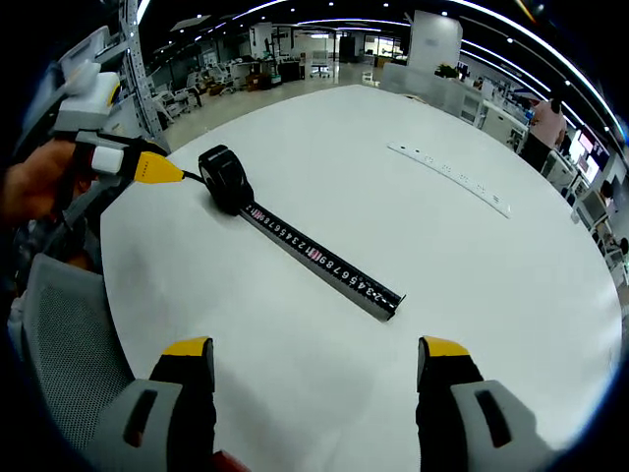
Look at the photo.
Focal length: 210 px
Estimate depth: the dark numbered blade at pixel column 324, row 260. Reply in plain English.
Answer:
About 22.1 centimeters from the camera.
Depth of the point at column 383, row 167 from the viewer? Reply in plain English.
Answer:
Looks like 34.9 centimeters.
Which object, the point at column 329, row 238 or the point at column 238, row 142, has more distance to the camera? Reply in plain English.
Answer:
The point at column 238, row 142, by depth.
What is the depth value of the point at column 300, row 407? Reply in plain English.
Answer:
I'd estimate 14.4 centimeters.
